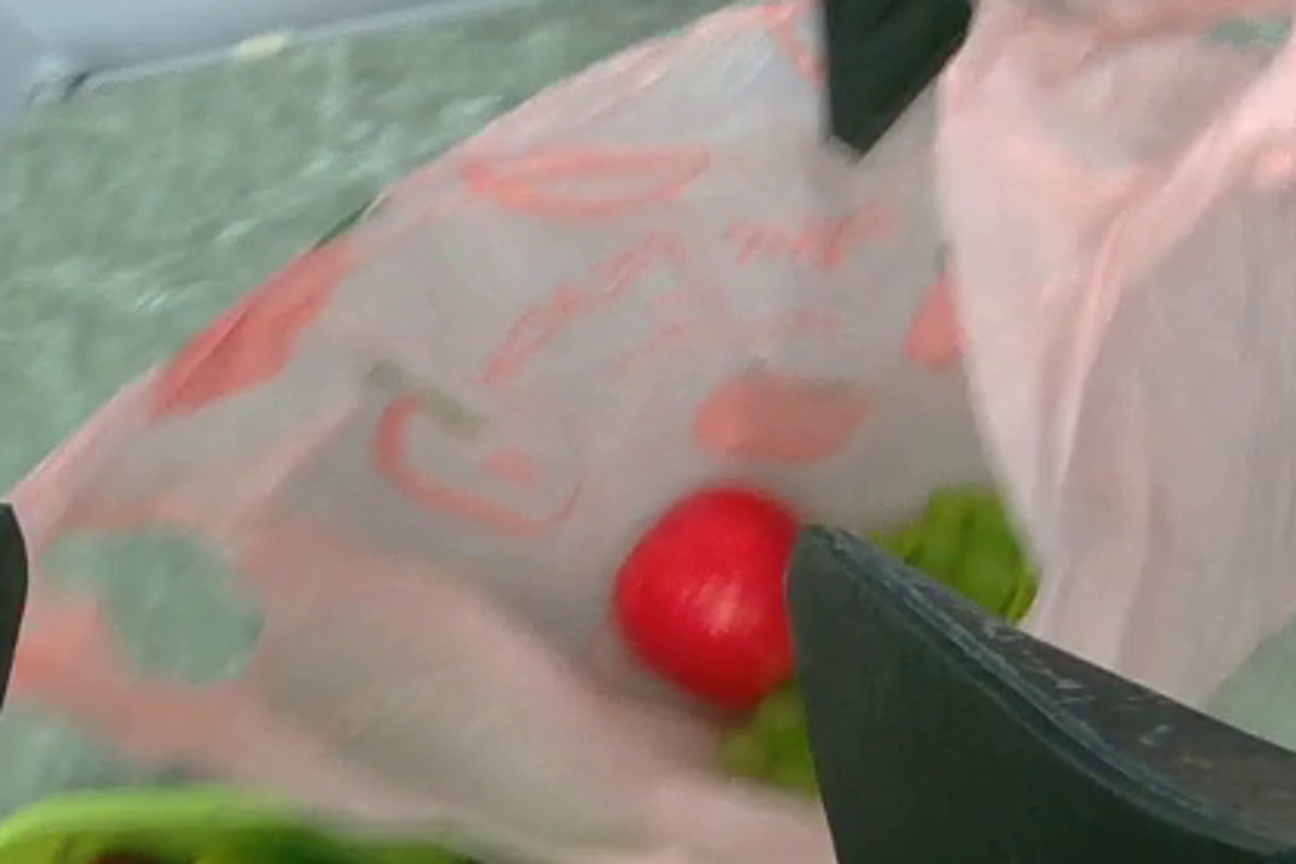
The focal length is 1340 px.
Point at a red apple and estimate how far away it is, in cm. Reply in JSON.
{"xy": [702, 584], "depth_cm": 45.7}
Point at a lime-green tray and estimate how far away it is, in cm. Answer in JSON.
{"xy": [165, 822], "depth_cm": 48.7}
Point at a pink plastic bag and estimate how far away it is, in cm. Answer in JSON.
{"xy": [627, 313], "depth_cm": 43.0}
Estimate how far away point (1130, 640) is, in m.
0.281
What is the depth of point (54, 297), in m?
0.724
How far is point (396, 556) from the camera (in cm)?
43.9
